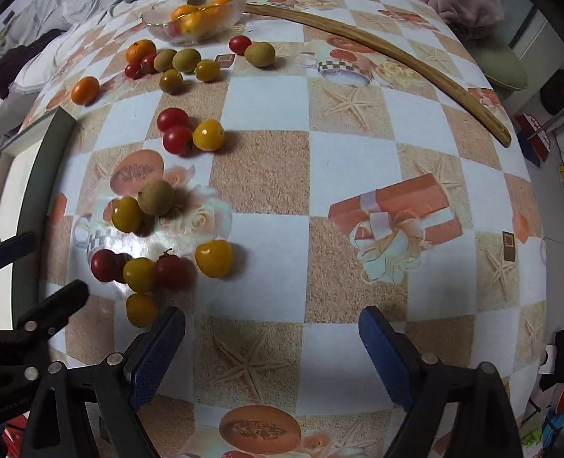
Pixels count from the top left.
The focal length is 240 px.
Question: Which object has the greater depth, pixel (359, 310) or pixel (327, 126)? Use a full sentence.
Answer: Out of pixel (359, 310) and pixel (327, 126), the one further from the camera is pixel (327, 126).

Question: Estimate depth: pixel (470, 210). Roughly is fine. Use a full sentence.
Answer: The distance between the lens and pixel (470, 210) is 0.14 m.

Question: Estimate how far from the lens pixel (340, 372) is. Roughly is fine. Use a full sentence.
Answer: The distance from the camera to pixel (340, 372) is 0.12 m.

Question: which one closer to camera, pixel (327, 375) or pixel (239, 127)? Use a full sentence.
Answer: The nearer to the camera, of pixel (327, 375) and pixel (239, 127), is pixel (327, 375).

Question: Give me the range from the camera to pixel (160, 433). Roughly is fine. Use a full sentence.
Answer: The camera sees pixel (160, 433) at a depth of 0.11 m.

